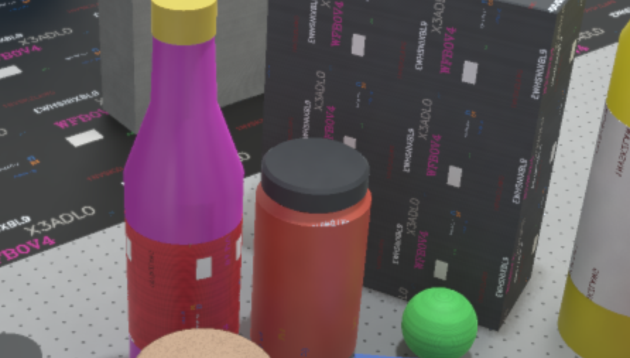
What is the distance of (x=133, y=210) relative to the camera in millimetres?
580

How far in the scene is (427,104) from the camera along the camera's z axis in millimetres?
670

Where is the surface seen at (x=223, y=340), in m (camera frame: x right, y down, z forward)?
(-0.042, 0.074, 0.544)

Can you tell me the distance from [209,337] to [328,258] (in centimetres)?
10.6

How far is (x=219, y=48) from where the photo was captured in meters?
2.329

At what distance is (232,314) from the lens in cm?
62.0

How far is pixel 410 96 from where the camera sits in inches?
26.48

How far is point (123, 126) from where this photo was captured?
231.7 cm

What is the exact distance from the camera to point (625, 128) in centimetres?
63.3

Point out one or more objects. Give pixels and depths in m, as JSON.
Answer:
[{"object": "ball", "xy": [440, 324], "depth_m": 0.667}, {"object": "jar", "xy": [310, 252], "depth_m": 0.626}]

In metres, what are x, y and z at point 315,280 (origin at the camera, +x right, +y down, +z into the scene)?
(0.000, 0.054, 0.636)

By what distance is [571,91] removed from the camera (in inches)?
39.23

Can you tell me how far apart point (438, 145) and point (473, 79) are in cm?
4.7
